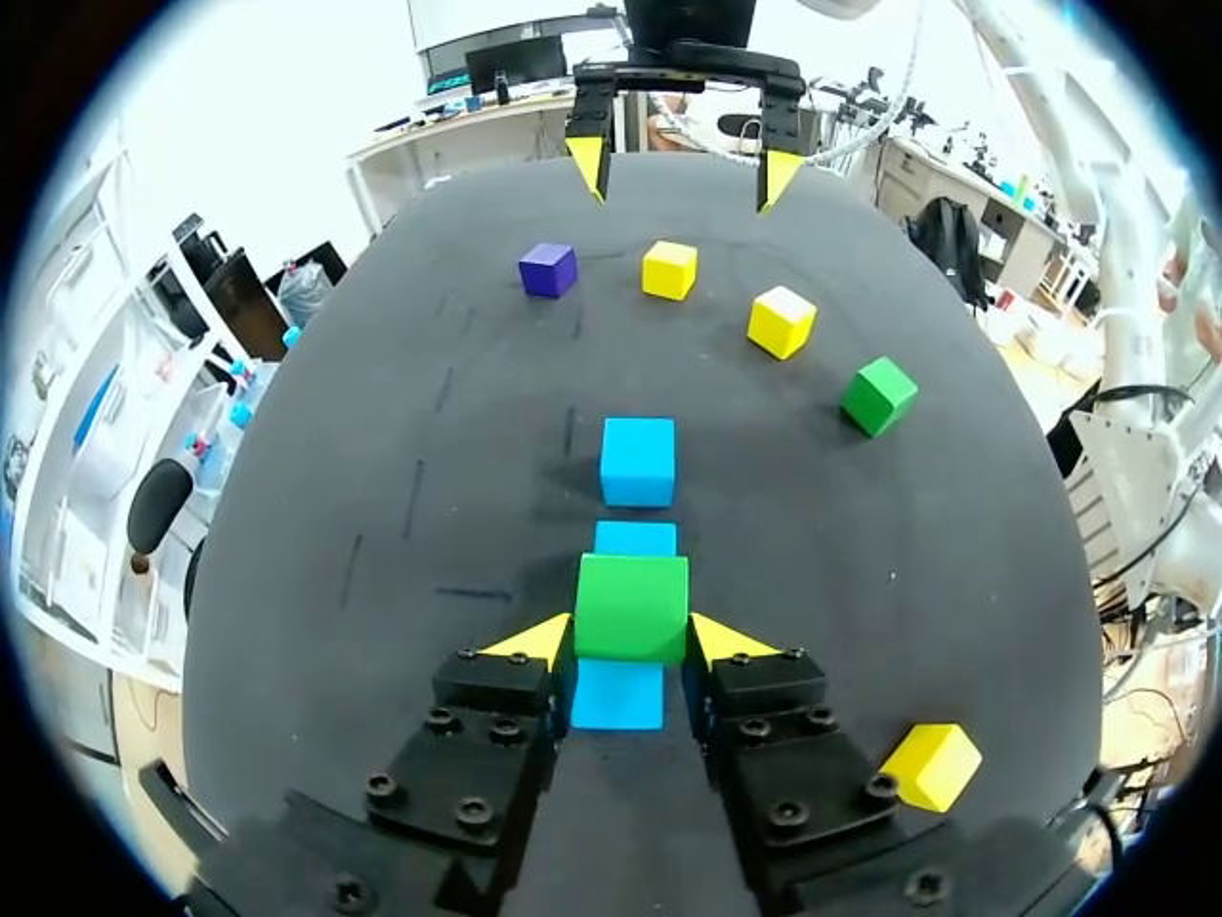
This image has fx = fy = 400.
will need to grip the blue cube located at (x=638, y=444), how wide is it
Measure in centimetres. Return JSON.
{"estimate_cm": 3.0}

which is nearer, the purple cube located at (x=548, y=266) or the blue cube located at (x=638, y=444)
Return JSON.
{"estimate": "blue cube"}

will need to grip the green cube located at (x=631, y=616), how wide is it
Measure in centimetres. Return JSON.
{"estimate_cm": 2.9}

Please compare the yellow cube located at (x=783, y=316) and the green cube located at (x=631, y=616) and say which is nearer to the camera. Return JSON.
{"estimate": "green cube"}

